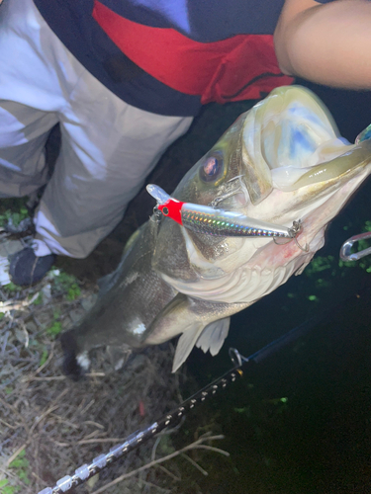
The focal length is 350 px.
Give your best guess for how wide the fishing lure is.
approx. 1.8 cm

Please tell me how long the fishing lure is.
approx. 11.5 cm

Tell me how far into the scene the fishing lure sits, measured from the camera.
approx. 25.8 cm

